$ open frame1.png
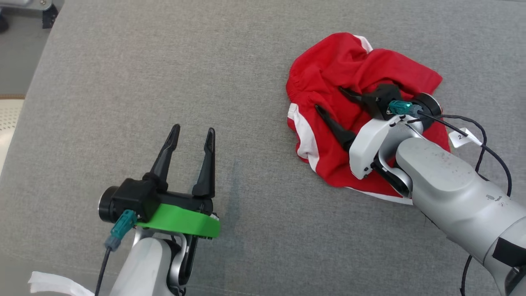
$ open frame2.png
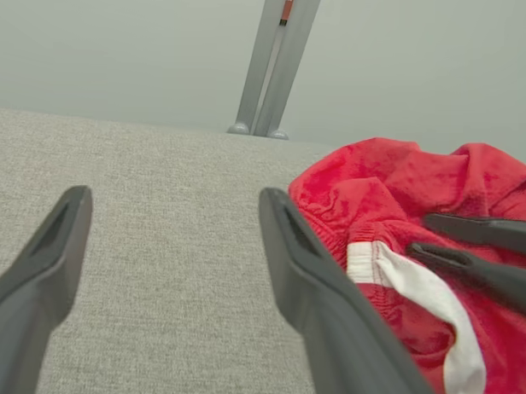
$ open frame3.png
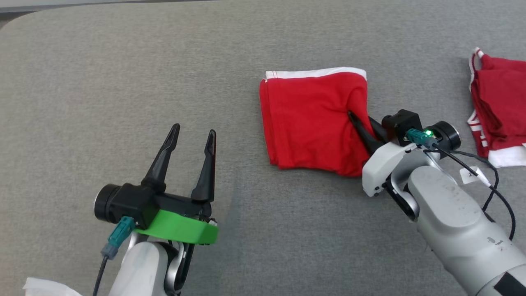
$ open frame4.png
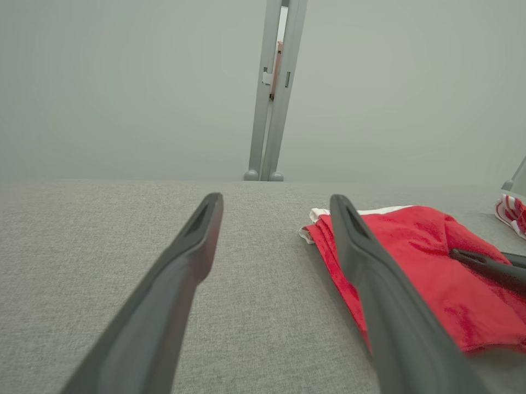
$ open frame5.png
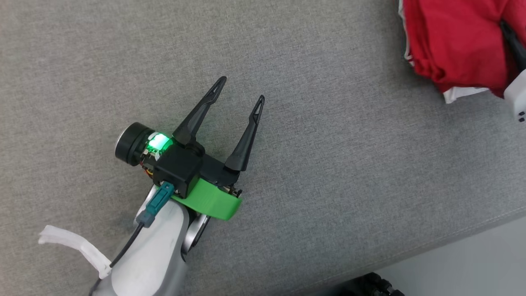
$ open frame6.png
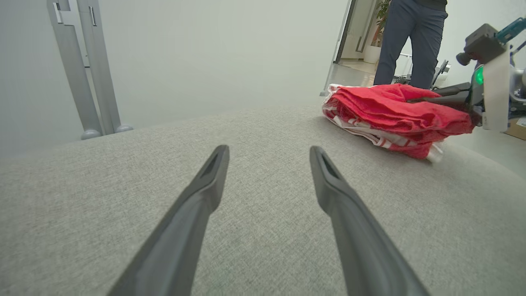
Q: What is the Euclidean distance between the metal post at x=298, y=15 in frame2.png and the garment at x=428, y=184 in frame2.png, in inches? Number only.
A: 18.0
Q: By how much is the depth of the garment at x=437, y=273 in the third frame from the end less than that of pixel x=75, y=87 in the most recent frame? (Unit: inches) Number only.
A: 7.3
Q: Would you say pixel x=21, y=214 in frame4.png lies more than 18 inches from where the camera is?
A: Nope
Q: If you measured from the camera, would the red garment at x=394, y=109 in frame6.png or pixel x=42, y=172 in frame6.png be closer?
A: pixel x=42, y=172 in frame6.png
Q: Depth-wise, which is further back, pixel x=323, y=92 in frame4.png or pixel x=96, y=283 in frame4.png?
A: pixel x=323, y=92 in frame4.png
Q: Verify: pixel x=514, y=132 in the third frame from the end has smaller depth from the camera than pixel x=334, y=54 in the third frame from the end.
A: Nope
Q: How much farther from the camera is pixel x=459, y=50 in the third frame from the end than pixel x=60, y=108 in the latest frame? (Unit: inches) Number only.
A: 9.6
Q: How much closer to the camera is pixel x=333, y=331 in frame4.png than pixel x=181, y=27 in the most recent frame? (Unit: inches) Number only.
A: 11.4
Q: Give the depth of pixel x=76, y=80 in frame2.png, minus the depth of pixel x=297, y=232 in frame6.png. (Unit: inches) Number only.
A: 18.9
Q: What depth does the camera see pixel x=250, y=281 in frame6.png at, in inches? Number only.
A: 4.4
